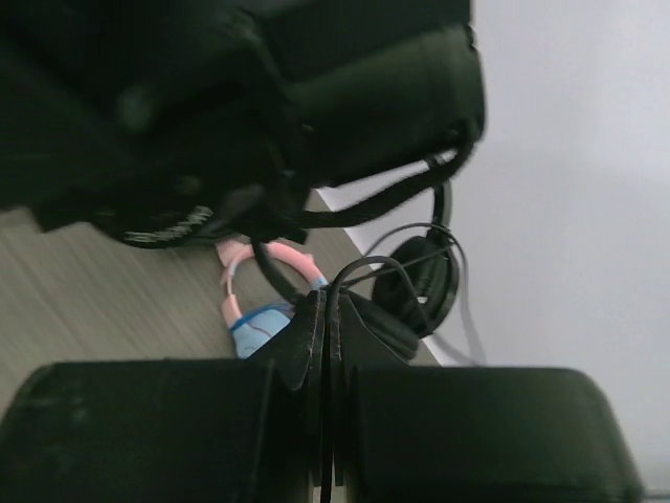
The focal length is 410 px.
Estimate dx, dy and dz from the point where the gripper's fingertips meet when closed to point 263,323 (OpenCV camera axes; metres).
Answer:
(-0.087, 0.070, 0.352)

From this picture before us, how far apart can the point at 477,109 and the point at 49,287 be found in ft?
1.555

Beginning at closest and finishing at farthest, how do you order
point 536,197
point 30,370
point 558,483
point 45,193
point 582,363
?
point 558,483 < point 45,193 < point 30,370 < point 536,197 < point 582,363

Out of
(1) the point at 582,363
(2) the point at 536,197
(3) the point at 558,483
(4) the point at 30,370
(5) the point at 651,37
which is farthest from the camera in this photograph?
(1) the point at 582,363

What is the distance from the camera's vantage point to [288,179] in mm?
120

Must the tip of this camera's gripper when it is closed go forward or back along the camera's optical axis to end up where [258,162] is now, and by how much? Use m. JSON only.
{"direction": "back", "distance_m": 0.040}

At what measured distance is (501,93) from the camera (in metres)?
0.571

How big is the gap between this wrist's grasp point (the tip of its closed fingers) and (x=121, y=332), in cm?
39.2

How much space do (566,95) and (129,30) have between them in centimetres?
58.6

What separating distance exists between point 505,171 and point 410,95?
566 millimetres

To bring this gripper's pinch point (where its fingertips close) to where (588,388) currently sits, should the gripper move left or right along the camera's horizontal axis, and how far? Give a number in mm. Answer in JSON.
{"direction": "right", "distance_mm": 24}

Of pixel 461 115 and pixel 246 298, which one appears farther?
pixel 246 298

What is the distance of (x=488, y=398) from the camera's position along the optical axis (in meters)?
0.033

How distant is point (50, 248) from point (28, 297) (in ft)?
0.191

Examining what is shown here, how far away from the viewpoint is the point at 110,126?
0.084 m

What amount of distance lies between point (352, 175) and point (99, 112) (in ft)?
0.207

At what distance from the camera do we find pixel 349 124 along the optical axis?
10.5 cm

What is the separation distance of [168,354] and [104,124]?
44.6cm

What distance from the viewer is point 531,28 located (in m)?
0.525

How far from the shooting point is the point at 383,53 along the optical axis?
94 mm

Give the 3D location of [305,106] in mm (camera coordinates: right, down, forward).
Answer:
(-8, -35, 100)

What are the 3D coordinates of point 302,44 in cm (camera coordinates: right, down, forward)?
(-0.8, -4.5, 9.0)

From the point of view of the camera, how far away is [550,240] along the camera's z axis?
2.019ft

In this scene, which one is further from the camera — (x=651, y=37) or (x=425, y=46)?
(x=651, y=37)

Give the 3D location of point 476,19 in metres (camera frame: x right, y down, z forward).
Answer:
(0.191, -0.315, 0.552)

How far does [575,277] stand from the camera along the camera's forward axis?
2.025 feet
